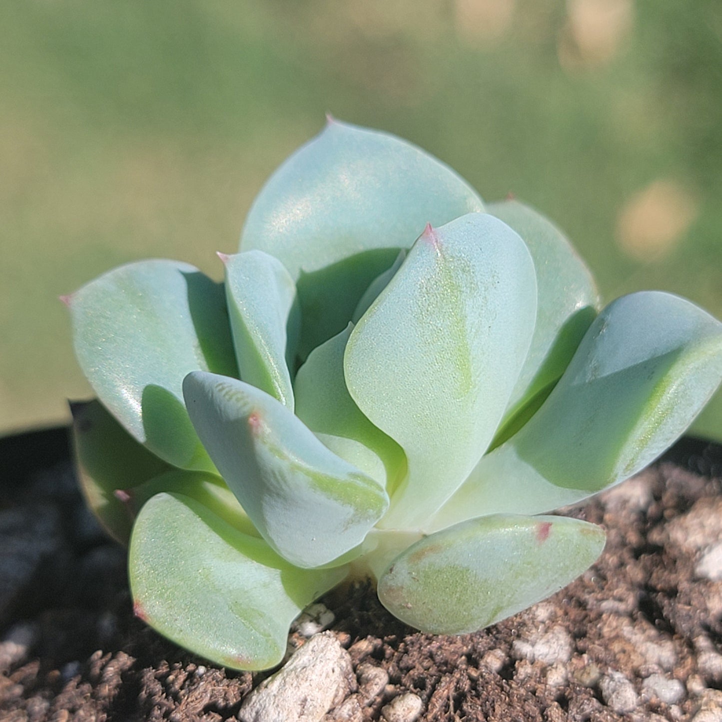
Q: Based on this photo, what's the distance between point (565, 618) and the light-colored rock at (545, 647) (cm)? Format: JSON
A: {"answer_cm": 0.5}
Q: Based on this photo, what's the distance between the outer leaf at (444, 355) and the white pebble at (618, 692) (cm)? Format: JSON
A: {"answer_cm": 3.4}
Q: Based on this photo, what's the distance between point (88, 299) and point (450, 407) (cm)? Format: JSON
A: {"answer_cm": 3.5}
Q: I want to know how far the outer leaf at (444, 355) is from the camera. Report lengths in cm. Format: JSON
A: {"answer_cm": 10.3}
